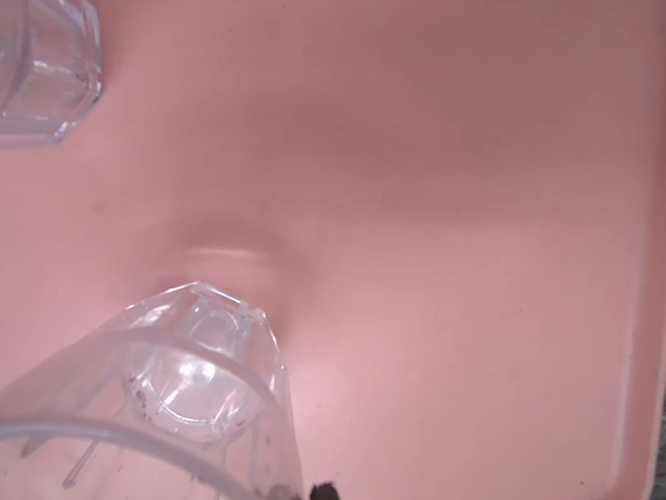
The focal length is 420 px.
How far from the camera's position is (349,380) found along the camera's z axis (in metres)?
0.182

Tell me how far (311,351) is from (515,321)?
87 millimetres

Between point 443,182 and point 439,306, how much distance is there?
0.157ft

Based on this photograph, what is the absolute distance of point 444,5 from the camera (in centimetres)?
15.8

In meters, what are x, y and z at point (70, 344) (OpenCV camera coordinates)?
(-0.114, 0.039, 0.171)

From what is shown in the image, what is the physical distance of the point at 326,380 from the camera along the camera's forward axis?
0.595 feet

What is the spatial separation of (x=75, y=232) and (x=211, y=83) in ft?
0.257

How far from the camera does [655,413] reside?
0.180 metres

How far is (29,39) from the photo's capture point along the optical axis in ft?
0.337

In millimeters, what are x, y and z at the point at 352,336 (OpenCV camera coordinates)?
(8, 35, 178)

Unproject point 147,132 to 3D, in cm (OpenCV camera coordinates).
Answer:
(-7.2, -4.2, 15.8)

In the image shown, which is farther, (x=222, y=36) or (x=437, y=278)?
(x=437, y=278)

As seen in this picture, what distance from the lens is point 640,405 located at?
0.608 ft

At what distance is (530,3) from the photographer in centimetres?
16.0

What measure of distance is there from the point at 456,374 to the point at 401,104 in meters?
0.109

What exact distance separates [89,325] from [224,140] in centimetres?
9.4

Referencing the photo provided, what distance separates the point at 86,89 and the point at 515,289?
181 mm

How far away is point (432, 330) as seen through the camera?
18.0cm

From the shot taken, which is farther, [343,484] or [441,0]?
[343,484]

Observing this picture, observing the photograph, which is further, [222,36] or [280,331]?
[280,331]

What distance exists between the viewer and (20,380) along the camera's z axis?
0.171 m
